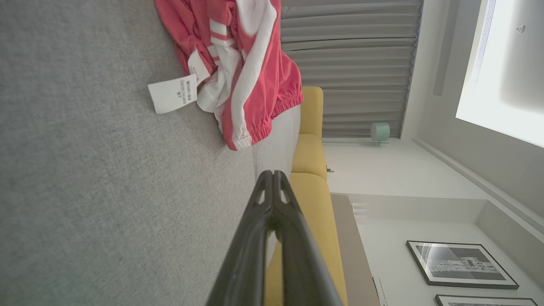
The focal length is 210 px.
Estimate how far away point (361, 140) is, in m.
3.672
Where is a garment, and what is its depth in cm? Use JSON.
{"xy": [225, 29], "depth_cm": 15.0}
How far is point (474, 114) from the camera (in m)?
2.347
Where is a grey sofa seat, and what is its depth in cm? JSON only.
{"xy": [127, 183], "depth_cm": 13.0}
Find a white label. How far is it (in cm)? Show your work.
Location: (172, 92)
Opposite edges: (152, 99), (196, 89)
Apparent size = √((196 - 152)² + (99 - 89)²) = 45 px
Physical size ≈ 3.2 cm
Depth = focal length × physical size / apparent size = 210 × 3.2 / 45 = 14.9 cm
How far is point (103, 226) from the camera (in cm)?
11.6
